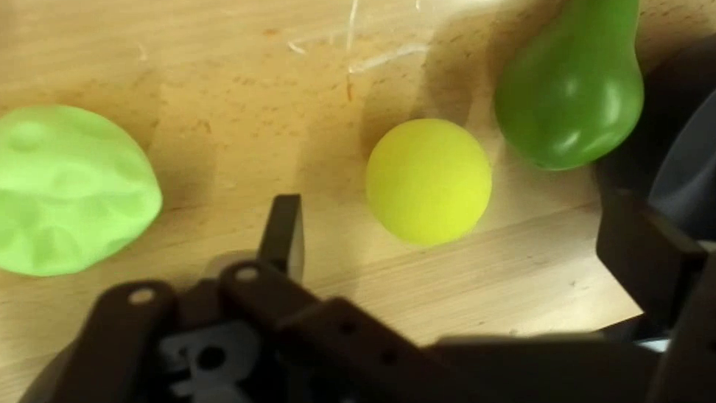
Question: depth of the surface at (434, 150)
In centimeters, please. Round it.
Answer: Approx. 23 centimeters

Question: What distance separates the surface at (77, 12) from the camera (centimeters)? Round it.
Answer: Approx. 21 centimeters

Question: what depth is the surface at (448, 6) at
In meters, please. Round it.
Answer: Approx. 0.25 meters

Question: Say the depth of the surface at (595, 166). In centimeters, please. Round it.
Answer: Approx. 31 centimeters

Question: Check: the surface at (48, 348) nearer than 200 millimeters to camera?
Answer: No

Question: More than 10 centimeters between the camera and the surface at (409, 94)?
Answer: Yes

